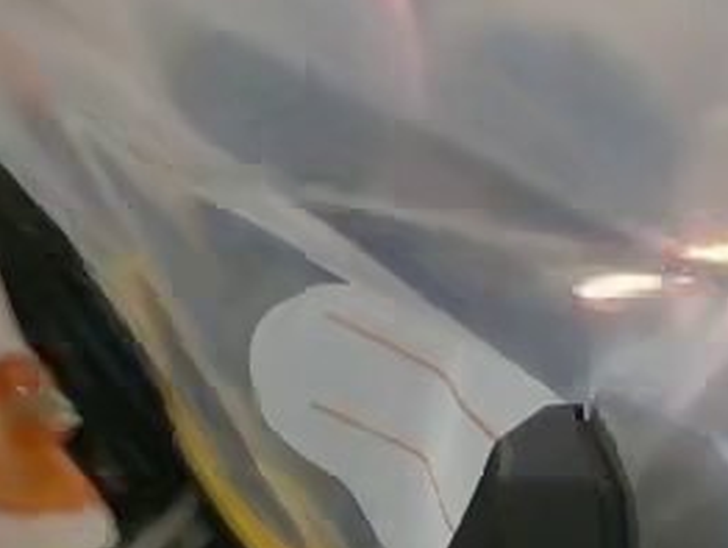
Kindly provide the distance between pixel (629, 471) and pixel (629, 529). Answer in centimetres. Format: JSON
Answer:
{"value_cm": 0.7}
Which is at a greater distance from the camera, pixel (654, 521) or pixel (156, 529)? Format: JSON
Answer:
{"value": "pixel (156, 529)"}
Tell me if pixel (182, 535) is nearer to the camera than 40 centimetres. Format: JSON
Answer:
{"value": true}
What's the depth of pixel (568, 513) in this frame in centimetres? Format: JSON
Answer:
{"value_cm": 7.3}
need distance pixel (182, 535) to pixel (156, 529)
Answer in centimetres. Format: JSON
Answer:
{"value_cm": 1.4}
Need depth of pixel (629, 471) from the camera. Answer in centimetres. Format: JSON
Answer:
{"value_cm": 7.9}
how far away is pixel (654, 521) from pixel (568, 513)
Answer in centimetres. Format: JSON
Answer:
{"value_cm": 0.6}
